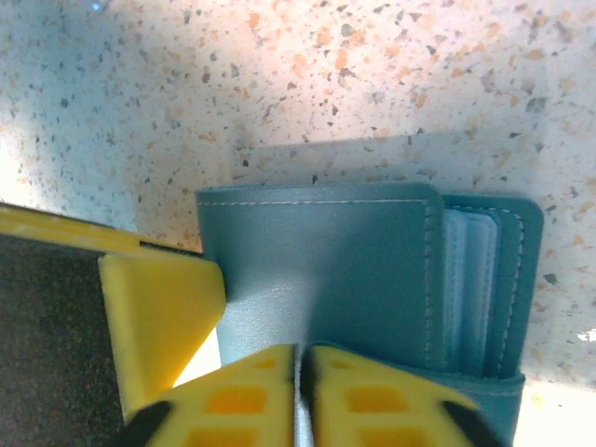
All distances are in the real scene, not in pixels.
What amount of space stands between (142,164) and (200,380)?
81 millimetres

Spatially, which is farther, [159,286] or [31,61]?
[31,61]

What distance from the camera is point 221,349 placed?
4.33 inches

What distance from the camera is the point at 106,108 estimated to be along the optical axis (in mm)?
123

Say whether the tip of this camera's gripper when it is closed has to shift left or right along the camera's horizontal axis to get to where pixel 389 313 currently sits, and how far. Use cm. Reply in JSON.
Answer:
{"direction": "right", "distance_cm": 1.9}

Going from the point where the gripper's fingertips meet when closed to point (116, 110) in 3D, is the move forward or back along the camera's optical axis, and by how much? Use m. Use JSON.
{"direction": "forward", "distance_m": 0.029}

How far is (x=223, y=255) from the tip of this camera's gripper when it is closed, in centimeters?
3.5

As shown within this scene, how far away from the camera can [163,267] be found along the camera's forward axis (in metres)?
0.077

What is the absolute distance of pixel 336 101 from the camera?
0.093 meters

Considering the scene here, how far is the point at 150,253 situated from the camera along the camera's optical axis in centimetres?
8.0

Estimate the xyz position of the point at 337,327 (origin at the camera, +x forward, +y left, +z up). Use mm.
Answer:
(90, -9, -25)

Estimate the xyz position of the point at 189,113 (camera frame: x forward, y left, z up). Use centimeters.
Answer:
(11.1, 3.4, 3.5)

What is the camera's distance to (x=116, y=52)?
0.378 feet

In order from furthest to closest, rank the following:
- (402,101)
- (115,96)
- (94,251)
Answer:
(115,96), (402,101), (94,251)

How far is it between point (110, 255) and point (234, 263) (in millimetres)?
37

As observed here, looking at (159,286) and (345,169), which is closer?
(159,286)

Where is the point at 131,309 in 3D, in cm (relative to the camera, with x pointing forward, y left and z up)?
(6.8, 3.1, -1.5)

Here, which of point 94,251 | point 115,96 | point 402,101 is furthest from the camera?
point 115,96

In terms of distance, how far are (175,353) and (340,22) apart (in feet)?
0.282

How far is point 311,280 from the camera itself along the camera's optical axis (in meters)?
0.090

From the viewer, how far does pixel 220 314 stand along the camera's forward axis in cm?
9.9

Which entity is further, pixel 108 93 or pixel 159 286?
pixel 108 93

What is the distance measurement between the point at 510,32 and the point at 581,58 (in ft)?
0.047

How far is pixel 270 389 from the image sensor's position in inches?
2.70

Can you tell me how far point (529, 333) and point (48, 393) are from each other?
105 mm

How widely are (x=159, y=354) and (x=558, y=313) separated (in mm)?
92

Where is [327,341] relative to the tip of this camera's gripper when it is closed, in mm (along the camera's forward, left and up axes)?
(0, -6, 6)
